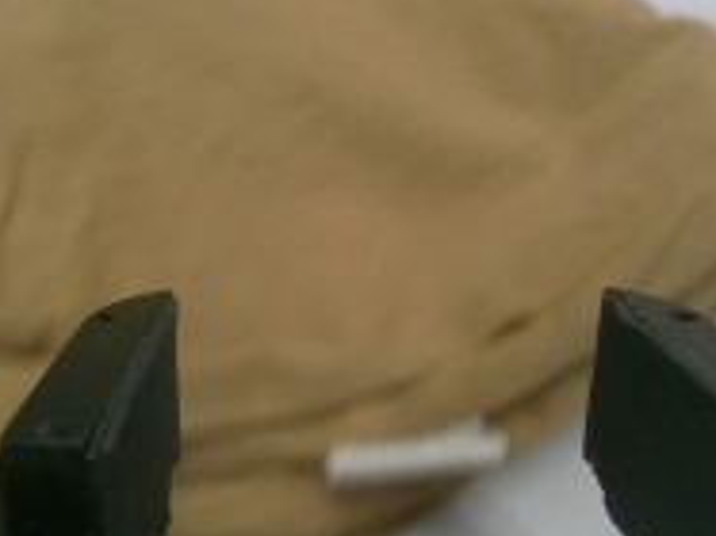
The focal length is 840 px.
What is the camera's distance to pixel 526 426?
0.151 m

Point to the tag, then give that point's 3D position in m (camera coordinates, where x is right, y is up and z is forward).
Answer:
[415, 457], at (0.010, -0.033, 0.146)

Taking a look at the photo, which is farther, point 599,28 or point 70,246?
point 599,28

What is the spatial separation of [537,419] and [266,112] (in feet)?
0.293

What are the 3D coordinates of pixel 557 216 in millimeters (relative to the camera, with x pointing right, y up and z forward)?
(40, 10, 172)

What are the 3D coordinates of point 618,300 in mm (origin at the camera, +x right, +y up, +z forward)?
(30, -4, 97)

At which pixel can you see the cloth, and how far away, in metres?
[227, 135], 0.185 metres

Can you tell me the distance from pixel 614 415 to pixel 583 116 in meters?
0.106

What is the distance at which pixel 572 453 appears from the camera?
15.1 cm

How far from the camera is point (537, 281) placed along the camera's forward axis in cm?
16.5

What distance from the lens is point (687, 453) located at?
0.081m

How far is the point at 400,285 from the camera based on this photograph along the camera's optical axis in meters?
0.166

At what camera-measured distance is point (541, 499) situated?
0.150m

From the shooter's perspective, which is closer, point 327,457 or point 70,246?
point 327,457

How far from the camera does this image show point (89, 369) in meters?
0.079

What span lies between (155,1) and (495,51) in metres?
0.083

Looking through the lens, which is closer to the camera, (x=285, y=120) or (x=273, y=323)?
(x=273, y=323)

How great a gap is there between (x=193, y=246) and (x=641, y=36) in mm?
110

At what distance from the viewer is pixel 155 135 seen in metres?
0.185
